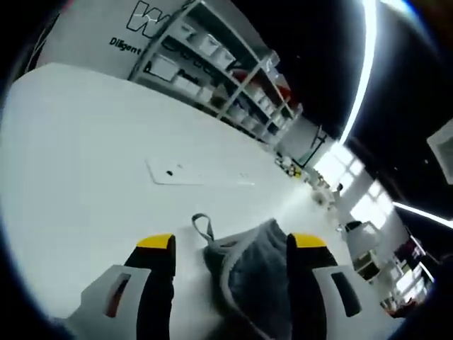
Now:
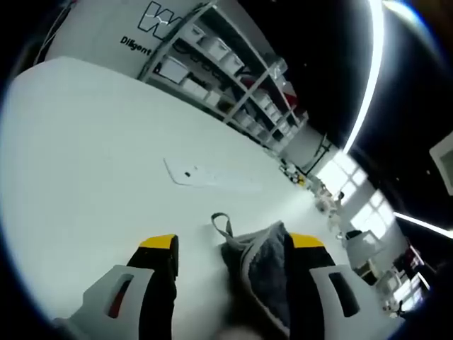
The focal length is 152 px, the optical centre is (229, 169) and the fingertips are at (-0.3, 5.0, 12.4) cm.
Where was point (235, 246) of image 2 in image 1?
[216, 251]
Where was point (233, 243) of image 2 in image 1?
[214, 247]
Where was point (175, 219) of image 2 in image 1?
[159, 220]
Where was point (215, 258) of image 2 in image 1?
[197, 263]
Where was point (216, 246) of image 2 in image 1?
[198, 249]
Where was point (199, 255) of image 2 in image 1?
[183, 259]
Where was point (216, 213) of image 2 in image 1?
[197, 214]
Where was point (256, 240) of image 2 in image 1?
[240, 243]
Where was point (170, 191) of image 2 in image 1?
[149, 192]
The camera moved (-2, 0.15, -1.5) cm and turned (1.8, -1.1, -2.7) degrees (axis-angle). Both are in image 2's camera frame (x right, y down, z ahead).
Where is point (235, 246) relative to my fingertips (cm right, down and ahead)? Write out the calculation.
Match in image 1: (216, 251)
Lens distortion: too large to triangulate
Depth by eye: about 14.7 cm
Right of the camera: about 0.7 cm
Down from the camera: about 8.2 cm
From the fingertips = (right, down, depth) - fingertips = (0.7, 8.2, 14.7) - (-0.3, 5.0, 12.4) = (1.0, 3.2, 2.3) cm
Would closing now pinch that exact spot? no
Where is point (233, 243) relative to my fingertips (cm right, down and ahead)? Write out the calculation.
Match in image 1: (214, 247)
Lens distortion: too large to triangulate
Depth by eye: about 14.9 cm
Right of the camera: about 0.5 cm
Down from the camera: about 7.9 cm
From the fingertips = (right, down, depth) - fingertips = (0.5, 7.9, 14.9) - (-0.3, 5.0, 12.4) = (0.8, 2.9, 2.5) cm
Would closing now pinch that exact spot? no
